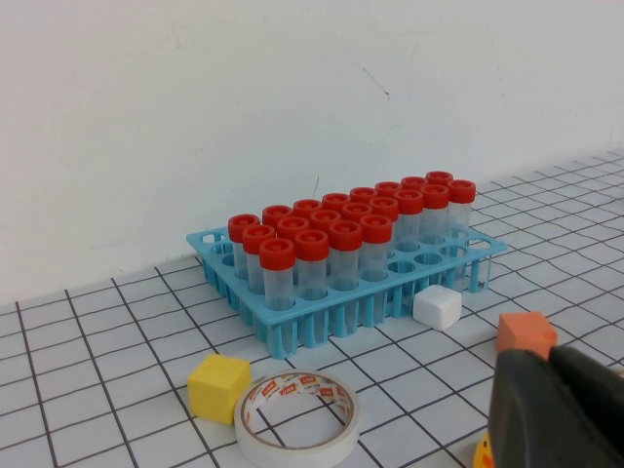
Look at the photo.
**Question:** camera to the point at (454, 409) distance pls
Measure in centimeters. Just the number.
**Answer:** 47.0

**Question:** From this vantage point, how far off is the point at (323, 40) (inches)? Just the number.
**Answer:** 28.9

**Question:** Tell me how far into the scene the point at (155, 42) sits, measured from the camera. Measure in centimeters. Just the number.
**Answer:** 62.7

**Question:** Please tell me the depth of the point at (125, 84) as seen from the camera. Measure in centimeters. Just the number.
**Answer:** 62.6

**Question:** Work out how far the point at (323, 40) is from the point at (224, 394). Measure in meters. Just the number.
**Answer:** 0.471

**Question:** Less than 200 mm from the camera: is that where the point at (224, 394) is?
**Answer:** no

